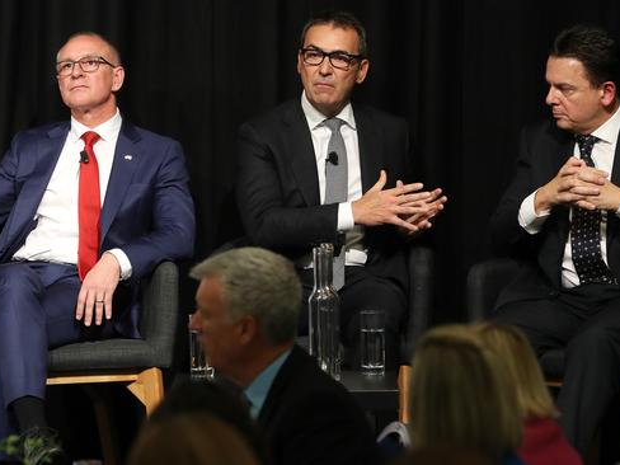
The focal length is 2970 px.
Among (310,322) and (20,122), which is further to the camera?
(20,122)

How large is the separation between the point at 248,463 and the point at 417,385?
1138 mm

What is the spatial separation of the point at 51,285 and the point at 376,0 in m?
2.13

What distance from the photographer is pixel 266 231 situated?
1011cm

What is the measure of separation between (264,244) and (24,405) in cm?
144

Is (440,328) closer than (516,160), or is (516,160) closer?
(440,328)

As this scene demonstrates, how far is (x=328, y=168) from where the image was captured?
10.4 metres

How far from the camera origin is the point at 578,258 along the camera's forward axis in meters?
9.65

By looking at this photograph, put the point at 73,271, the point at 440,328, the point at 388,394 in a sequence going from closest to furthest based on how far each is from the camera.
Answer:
the point at 440,328 < the point at 388,394 < the point at 73,271

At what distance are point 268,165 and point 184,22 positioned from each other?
3.83 feet

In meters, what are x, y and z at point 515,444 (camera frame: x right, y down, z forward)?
(0.35, 0.36, 5.02)

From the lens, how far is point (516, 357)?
18.1ft

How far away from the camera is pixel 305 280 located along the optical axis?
1026 centimetres

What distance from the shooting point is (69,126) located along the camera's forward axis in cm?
1057

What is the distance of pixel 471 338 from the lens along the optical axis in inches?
204

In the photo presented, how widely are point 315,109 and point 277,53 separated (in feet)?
3.10

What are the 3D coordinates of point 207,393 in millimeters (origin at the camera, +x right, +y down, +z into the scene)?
(-170, 267, 4930)

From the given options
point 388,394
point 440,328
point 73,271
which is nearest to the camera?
point 440,328

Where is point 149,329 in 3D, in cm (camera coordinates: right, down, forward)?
(-52, 31, 960)

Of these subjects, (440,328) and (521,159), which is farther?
(521,159)

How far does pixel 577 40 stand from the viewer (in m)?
9.66

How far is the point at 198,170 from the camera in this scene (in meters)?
11.5

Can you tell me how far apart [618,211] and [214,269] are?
289cm
